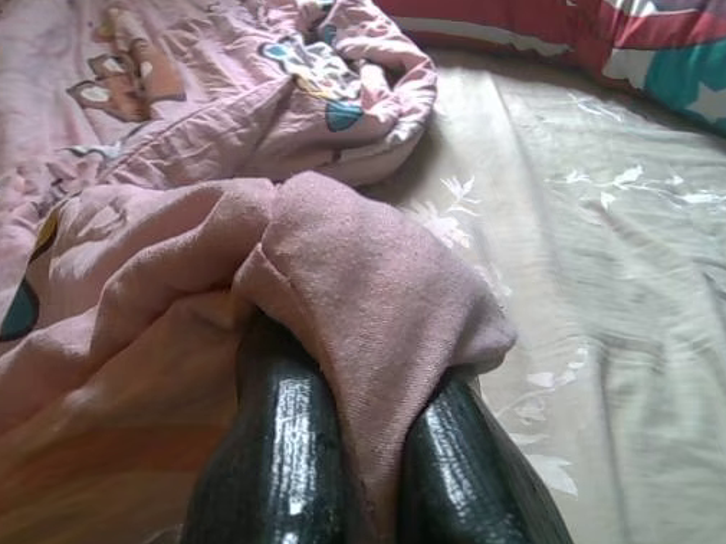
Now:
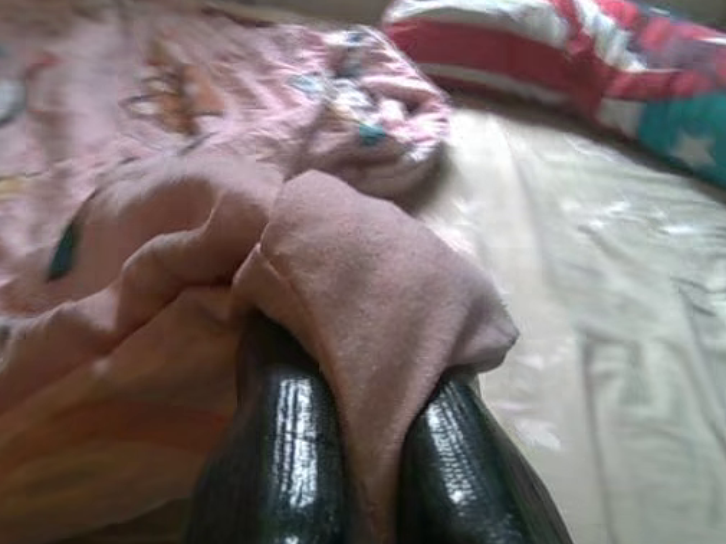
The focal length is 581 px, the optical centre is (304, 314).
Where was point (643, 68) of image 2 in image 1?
[655, 10]
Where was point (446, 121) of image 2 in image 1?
[434, 88]
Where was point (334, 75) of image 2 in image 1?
[308, 39]
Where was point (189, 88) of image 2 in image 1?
[144, 67]
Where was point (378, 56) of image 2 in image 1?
[357, 14]
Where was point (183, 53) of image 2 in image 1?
[137, 25]
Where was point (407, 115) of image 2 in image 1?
[391, 83]
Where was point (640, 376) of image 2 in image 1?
[663, 386]
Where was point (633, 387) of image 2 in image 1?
[656, 402]
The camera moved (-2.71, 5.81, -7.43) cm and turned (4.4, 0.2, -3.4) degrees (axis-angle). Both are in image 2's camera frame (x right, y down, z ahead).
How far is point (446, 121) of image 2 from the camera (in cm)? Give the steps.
In image 1: (434, 88)
Lens distortion: small
With the camera's turn undone = (434, 88) rotated by (-4.4, -0.2, 3.4) degrees = (440, 146)
Parallax in y = 146 - 121 = 25 px
Pixels from centre = 146 - 314 = -168 px
Depth = (focal length · move down - pixels from centre · move ahead) / parallax = (581 · 5.81 - (-168) · (-7.43)) / 25 = (3375.61 - 1248.24) / 25 = 2127.37 / 25 = 85.1 cm
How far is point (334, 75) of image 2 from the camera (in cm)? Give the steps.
In image 1: (308, 39)
Lens distortion: small
With the camera's turn undone = (308, 39) rotated by (-4.4, -0.2, 3.4) degrees = (320, 92)
Parallax in y = 92 - 75 = 17 px
Pixels from centre = 92 - 314 = -222 px
Depth = (focal length · move down - pixels from centre · move ahead) / parallax = (581 · 5.81 - (-222) · (-7.43)) / 17 = (3375.61 - 1649.46) / 17 = 1726.15 / 17 = 101.5 cm
